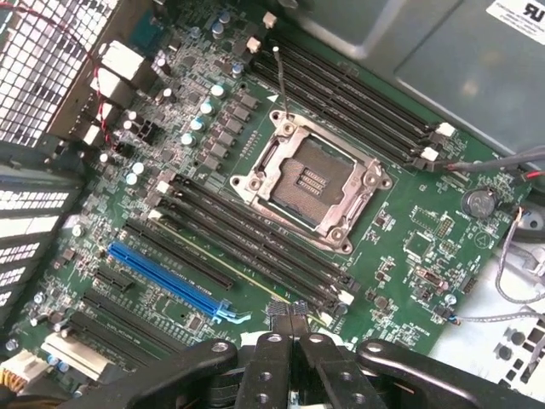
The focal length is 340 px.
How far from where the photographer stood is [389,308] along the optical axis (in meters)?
0.249

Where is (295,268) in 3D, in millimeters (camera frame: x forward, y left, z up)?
(246, -18, -44)

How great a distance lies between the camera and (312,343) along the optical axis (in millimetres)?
108

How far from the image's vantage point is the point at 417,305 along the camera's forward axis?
0.249 metres

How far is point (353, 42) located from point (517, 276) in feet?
0.730

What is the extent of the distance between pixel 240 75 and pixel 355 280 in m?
0.167

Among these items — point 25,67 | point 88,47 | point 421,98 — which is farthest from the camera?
point 421,98

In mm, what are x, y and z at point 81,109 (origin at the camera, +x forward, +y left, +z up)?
(229, 131, 68)

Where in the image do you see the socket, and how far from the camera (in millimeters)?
(311, 179), 246 millimeters

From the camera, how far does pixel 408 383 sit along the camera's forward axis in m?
0.090

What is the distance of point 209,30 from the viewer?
0.245m

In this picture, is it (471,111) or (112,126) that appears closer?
(471,111)

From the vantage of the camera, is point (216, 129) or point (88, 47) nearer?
point (88, 47)

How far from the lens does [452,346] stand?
10.47 inches

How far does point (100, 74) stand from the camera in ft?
0.717

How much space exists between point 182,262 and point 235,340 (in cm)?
7.1

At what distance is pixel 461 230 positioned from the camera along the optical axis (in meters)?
0.248

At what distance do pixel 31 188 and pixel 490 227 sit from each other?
1.019 ft
